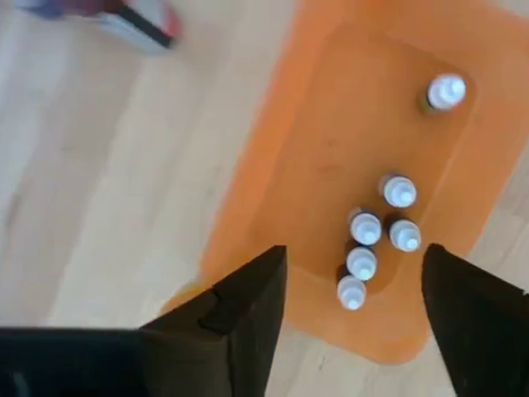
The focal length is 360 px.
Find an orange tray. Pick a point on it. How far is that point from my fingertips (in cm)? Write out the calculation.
Where the fingertips would meet: pixel (346, 264), depth ≈ 11.0 cm
Orange tray: pixel (344, 131), depth ≈ 23.8 cm
Ahead = object depth - fingertip depth = 23.8 - 11.0 = 12.8 cm
Right of the fingertips ≈ 1.0 cm
Down from the fingertips ≈ -6.6 cm
Straight-line distance = √(ahead² + right² + down²) = √(12.8² + 1.0² + (-6.6)²) = 14.4 cm
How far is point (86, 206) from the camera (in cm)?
25.0
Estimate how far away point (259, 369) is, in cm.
8.6
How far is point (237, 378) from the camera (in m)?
0.07
